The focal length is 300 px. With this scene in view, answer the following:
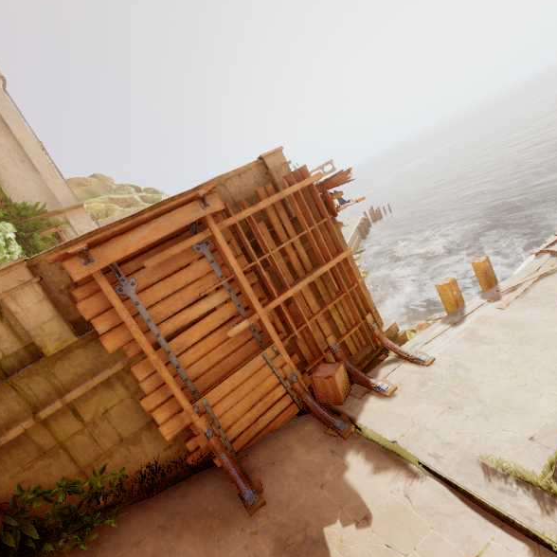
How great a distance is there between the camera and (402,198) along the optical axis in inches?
1778

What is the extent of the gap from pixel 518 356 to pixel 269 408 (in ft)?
16.3

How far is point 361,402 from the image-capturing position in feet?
19.8

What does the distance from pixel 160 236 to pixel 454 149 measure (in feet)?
274

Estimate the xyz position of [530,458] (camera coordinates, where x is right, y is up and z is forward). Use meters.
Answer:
(3.24, -2.32, 3.87)

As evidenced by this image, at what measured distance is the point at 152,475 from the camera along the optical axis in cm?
522

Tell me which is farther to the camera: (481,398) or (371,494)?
(481,398)

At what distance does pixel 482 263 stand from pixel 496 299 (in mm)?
1251

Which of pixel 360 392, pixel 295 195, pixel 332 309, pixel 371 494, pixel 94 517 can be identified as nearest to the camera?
pixel 371 494

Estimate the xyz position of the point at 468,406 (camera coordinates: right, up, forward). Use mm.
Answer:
(3156, -2129, 5003)

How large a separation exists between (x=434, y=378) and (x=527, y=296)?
4.49m

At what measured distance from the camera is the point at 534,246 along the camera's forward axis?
14.9m

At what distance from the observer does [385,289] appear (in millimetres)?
17581

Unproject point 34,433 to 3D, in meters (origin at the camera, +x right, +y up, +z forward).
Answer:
(-3.75, -2.38, 4.71)

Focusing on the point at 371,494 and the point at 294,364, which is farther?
the point at 294,364

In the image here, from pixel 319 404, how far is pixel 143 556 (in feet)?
11.9

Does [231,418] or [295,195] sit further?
[295,195]

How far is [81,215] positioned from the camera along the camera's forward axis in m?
15.5

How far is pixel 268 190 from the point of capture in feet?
21.4

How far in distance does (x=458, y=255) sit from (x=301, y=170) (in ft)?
49.3

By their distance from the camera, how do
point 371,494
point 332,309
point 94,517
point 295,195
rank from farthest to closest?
point 332,309 → point 295,195 → point 94,517 → point 371,494

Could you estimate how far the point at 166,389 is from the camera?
5447mm

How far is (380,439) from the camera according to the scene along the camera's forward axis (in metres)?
4.88
